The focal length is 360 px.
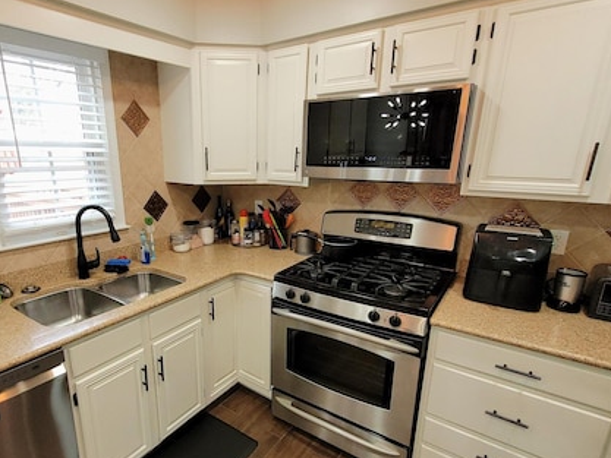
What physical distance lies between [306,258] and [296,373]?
2.38ft

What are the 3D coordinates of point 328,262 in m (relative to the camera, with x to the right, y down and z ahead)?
(0.11, 0.21, 2.20)

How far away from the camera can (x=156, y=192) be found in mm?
2332

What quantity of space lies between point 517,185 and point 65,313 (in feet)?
7.45

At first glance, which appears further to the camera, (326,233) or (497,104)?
(326,233)

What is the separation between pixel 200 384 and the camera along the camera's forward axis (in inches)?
77.0

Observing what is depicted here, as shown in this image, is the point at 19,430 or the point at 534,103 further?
the point at 534,103

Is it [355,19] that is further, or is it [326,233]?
[326,233]

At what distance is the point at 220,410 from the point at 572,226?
2.14m

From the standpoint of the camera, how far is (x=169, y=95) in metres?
2.26

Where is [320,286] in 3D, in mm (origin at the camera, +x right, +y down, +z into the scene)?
(52, 296, 1825)

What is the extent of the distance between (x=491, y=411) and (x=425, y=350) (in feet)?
1.11

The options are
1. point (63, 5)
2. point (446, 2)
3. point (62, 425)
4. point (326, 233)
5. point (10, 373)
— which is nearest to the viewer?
point (10, 373)

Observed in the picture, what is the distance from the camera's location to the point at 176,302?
1720mm

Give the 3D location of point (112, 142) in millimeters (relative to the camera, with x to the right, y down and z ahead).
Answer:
(-1176, -515, 2040)

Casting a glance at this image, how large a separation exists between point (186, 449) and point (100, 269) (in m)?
1.14

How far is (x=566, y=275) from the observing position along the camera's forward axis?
1.75 m

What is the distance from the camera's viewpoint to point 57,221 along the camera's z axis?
5.86 feet

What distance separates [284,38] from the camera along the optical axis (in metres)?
2.15

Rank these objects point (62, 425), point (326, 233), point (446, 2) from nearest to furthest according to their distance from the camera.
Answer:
point (62, 425) < point (446, 2) < point (326, 233)

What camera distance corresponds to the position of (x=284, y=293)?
192 centimetres

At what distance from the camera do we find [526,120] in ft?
5.71

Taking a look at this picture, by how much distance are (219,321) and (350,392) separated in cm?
82
